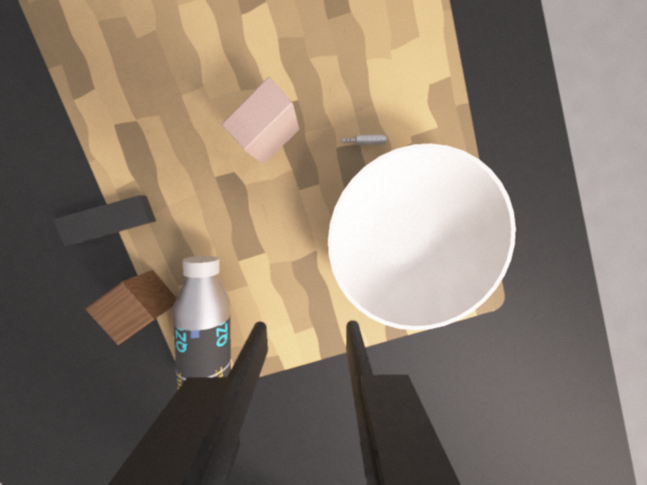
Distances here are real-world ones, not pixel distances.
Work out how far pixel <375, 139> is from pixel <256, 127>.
approximately 0.110 m

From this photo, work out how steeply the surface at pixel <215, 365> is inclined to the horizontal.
approximately 47 deg

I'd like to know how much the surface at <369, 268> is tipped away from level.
approximately 39 deg

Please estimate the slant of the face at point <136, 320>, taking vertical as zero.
approximately 90 deg

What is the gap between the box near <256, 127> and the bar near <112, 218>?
approximately 0.111 m

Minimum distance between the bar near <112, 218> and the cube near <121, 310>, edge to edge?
approximately 0.045 m

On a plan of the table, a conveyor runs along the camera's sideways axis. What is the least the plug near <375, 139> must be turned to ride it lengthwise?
approximately 2 deg

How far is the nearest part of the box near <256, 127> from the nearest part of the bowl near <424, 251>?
approximately 0.067 m

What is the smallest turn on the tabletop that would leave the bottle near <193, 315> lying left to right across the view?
approximately 87 deg

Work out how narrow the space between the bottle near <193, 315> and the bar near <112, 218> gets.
approximately 0.052 m

